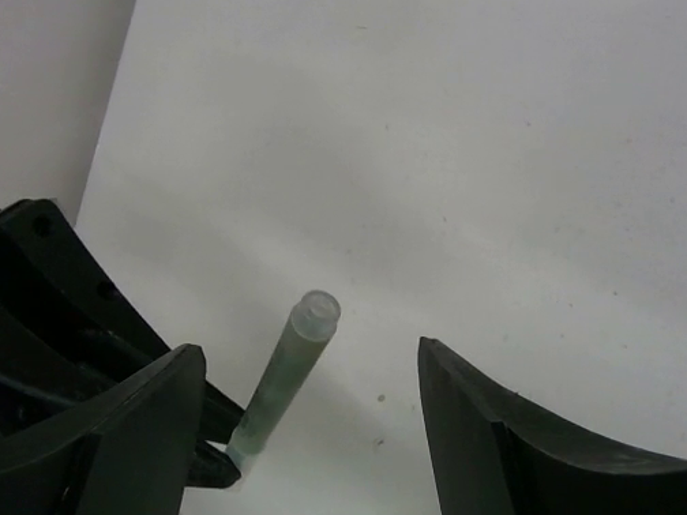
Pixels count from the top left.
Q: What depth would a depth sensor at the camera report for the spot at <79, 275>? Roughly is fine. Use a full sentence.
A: Measured from the camera, the spot at <79, 275> is 19 cm away.
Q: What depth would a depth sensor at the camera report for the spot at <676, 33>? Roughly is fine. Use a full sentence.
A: Measured from the camera, the spot at <676, 33> is 25 cm away.
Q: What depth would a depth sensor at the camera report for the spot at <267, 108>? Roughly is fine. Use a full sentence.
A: Measured from the camera, the spot at <267, 108> is 44 cm away.
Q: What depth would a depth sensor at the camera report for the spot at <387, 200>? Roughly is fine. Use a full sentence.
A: Measured from the camera, the spot at <387, 200> is 34 cm away.
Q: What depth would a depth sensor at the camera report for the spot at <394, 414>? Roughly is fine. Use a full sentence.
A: Measured from the camera, the spot at <394, 414> is 32 cm away.
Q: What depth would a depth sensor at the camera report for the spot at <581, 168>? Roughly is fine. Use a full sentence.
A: Measured from the camera, the spot at <581, 168> is 27 cm away.
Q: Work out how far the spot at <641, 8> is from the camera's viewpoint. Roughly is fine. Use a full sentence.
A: By my estimate, the spot at <641, 8> is 26 cm from the camera.
